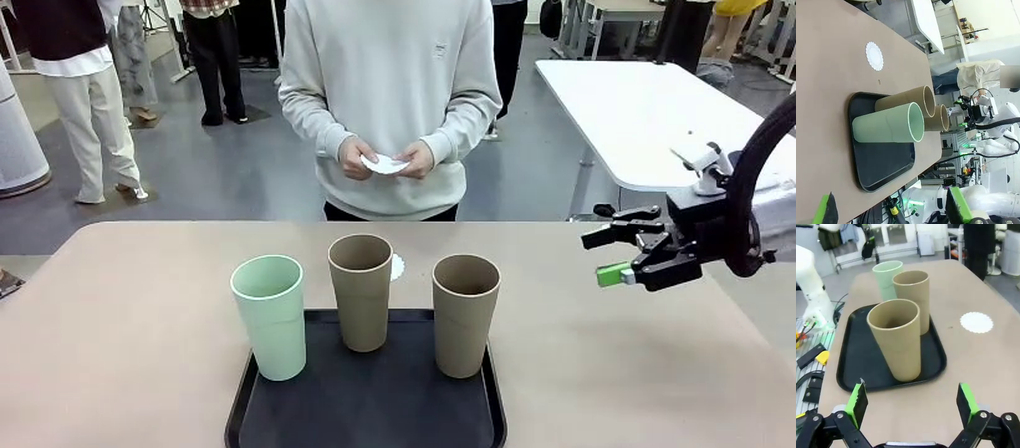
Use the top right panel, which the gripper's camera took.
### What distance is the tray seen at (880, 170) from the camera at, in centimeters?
57.1

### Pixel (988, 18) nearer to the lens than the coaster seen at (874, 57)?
No.

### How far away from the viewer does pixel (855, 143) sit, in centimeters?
49.4

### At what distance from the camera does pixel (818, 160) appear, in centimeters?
37.9

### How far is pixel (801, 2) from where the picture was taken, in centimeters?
38.1

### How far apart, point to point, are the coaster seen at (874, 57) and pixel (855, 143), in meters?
0.292

